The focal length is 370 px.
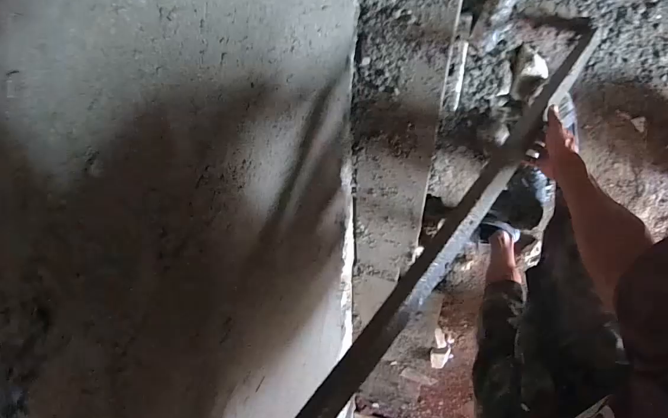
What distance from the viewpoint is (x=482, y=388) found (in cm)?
57.2

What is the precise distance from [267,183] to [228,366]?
0.941 feet

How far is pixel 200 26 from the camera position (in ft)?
1.007

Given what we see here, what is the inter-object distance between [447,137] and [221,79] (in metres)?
0.797

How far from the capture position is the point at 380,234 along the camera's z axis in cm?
127.8

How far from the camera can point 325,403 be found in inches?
16.11

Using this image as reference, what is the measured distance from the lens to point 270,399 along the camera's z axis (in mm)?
700

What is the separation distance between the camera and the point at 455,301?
4.658ft

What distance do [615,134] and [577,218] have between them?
2.237 feet

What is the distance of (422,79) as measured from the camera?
0.829 metres

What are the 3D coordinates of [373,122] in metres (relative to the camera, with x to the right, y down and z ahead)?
(0.103, -0.236, 0.978)

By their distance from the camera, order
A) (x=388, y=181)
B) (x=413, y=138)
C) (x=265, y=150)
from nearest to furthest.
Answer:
(x=265, y=150), (x=413, y=138), (x=388, y=181)

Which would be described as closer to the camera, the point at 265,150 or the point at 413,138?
the point at 265,150

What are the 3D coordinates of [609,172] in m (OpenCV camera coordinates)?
(0.821, -0.121, 0.871)

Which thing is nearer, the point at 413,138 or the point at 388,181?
the point at 413,138

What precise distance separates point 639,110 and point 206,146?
1.047 m

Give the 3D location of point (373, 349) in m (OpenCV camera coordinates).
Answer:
(0.043, 0.173, 0.428)

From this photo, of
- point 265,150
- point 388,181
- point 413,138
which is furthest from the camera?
point 388,181

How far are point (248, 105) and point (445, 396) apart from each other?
1.942 metres

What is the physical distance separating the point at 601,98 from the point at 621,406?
35.47 inches

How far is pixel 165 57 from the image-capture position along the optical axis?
280 millimetres

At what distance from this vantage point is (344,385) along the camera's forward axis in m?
0.416
